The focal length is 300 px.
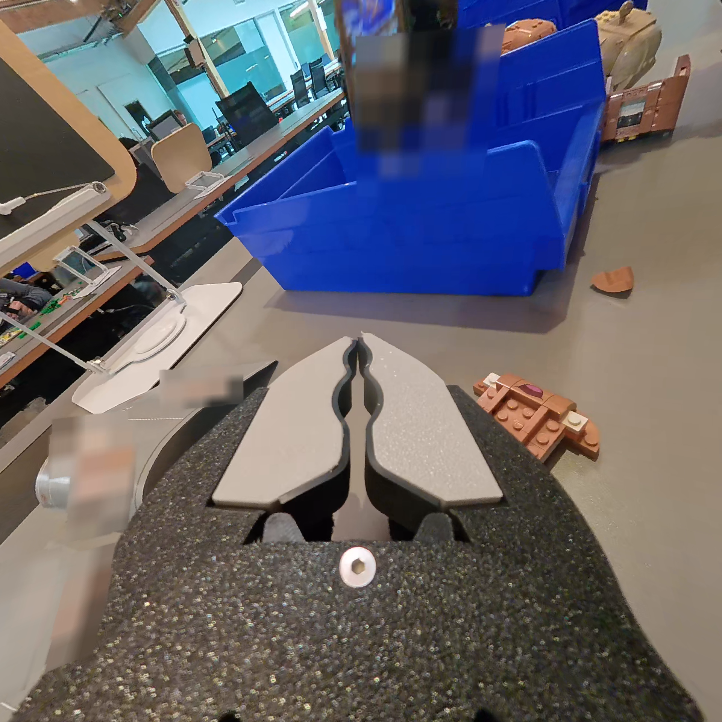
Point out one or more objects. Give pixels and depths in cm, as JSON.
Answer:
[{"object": "blue bin", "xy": [410, 230], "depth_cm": 20.9}, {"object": "brown built lego model", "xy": [644, 109], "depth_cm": 26.0}, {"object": "small brown lego assembly", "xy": [535, 414], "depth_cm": 13.8}]

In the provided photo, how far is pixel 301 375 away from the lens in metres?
0.10

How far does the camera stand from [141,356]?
38.0 centimetres

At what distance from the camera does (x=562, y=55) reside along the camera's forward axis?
247 mm

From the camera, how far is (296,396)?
0.09m

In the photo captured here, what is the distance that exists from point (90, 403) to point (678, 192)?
1.965ft

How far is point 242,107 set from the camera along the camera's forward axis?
2606 millimetres

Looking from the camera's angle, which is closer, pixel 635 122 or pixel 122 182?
pixel 635 122

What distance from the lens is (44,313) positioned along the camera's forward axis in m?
1.48

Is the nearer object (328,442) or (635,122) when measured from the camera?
(328,442)

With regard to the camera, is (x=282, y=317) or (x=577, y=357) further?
(x=282, y=317)

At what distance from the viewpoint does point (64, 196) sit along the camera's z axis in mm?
347

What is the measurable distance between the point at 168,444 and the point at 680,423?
0.26m

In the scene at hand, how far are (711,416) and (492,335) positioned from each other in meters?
0.10

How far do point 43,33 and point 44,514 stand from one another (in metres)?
8.71

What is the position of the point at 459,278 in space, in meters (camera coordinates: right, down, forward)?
(0.074, -0.062, 0.228)

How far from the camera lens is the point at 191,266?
190.0 centimetres

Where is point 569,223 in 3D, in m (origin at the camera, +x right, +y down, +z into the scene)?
(0.123, -0.081, 0.179)
